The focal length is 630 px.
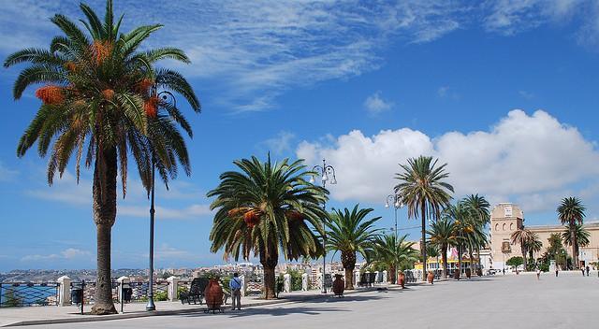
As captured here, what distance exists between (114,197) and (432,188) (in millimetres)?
43675

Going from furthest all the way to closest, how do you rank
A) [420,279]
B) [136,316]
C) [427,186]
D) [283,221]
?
[420,279]
[427,186]
[283,221]
[136,316]

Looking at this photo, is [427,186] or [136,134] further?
[427,186]

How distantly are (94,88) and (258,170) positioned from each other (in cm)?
1196

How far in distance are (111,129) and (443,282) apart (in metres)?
48.7

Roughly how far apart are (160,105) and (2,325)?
10118 millimetres

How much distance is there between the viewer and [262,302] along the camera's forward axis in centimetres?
3067

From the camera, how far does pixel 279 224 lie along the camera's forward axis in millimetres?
31984

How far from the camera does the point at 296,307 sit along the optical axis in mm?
27375

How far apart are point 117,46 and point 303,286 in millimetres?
27913

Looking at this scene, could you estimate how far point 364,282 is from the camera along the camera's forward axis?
5028cm

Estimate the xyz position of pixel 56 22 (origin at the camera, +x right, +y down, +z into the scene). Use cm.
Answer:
(-869, -507, 2259)

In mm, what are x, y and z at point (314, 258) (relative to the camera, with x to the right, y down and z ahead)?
(861, 5242, 35188)

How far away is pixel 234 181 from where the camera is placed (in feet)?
108

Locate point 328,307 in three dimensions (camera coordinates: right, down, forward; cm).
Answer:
(122, 613, 2695)

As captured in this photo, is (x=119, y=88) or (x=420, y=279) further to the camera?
(x=420, y=279)

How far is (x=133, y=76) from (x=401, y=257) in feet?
138

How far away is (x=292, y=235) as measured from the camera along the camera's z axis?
33.6 metres

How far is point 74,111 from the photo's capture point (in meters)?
22.1

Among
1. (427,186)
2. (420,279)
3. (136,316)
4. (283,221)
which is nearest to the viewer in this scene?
(136,316)

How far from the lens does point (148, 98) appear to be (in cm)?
2355

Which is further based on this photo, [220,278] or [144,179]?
[220,278]

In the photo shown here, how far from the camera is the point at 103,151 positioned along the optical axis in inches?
910
